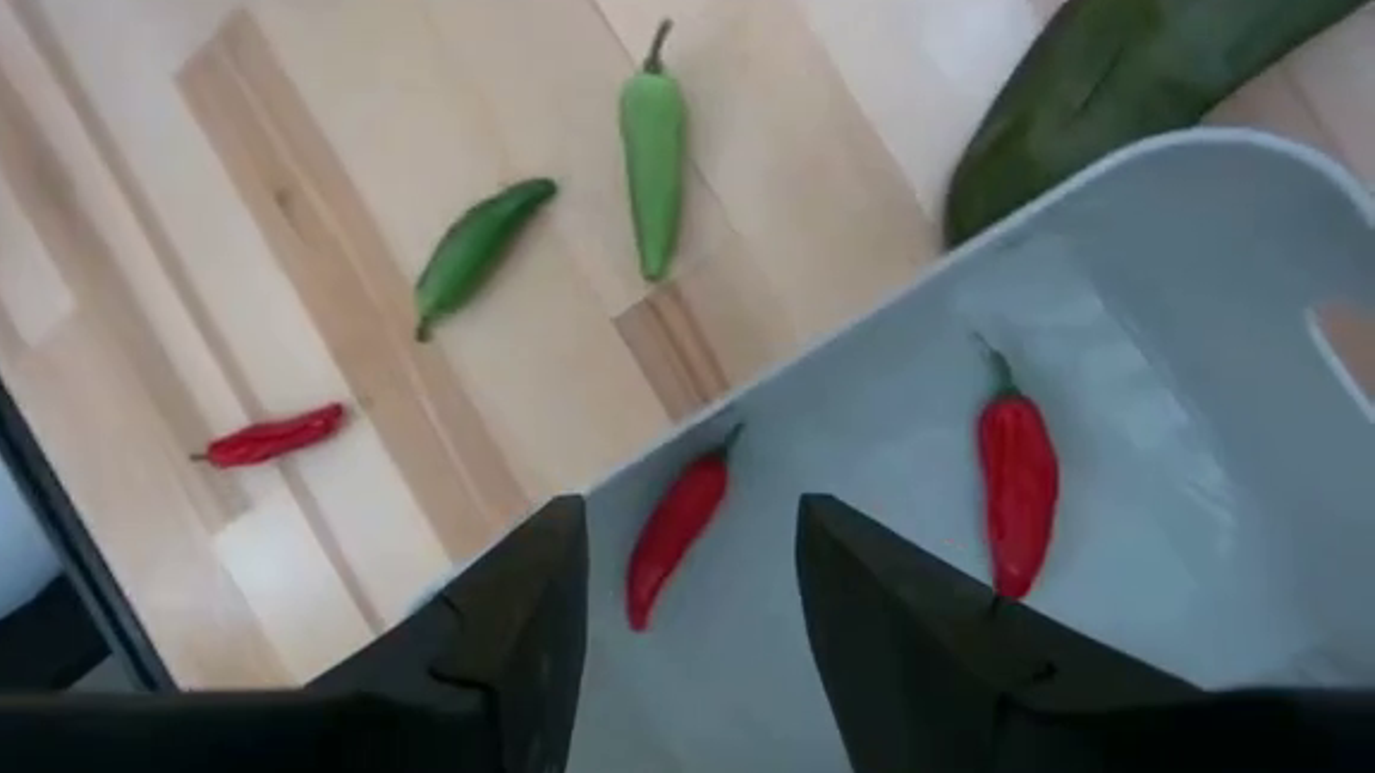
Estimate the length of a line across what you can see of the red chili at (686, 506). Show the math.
Real span ~ 5.9 cm
Edge pixels: (626, 608), (733, 429)
Span in pixels = sqrt((733 - 626)**2 + (608 - 429)**2) = 209 px
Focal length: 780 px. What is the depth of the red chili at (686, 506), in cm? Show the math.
Depth = focal length * real span / span in pixels = 780 * 5.9 / 209 = 22.0 cm
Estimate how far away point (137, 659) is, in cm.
30.7
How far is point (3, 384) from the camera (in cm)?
30.6
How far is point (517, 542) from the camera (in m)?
0.088
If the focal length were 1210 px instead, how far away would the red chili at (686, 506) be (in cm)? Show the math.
Depth = focal length * real span / span in pixels = 1210 * 5.9 / 209 = 34.2 cm
